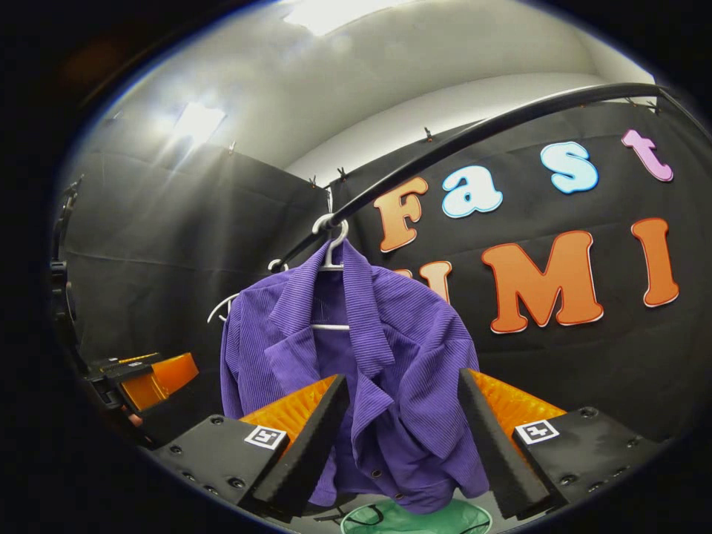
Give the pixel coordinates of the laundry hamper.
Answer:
(411,520)

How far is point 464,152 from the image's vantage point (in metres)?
0.86

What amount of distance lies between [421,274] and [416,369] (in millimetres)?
706

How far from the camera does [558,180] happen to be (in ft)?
1.77

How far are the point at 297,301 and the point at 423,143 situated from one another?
116.2cm

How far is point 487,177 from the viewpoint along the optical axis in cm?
76.3

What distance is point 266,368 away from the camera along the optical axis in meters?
0.34

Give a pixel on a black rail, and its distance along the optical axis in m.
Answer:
(485, 133), 0.176 m

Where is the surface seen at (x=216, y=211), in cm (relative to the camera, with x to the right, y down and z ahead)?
(-63.7, -27.8, 91.4)

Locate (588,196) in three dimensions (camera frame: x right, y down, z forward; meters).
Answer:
(0.728, -0.274, 0.454)

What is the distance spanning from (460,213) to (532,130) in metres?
0.56

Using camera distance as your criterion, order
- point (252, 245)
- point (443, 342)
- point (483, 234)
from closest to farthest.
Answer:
point (443, 342) → point (483, 234) → point (252, 245)

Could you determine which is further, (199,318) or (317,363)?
(199,318)

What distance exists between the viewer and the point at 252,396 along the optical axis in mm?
318

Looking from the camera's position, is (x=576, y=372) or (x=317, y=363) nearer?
(x=317, y=363)

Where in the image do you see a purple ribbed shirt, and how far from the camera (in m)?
[359,356], 0.277 m

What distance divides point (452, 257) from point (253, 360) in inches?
29.75

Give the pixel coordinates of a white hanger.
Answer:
[333,245]

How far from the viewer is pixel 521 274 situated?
623 mm

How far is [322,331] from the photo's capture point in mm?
352

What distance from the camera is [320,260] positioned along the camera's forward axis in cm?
36.8
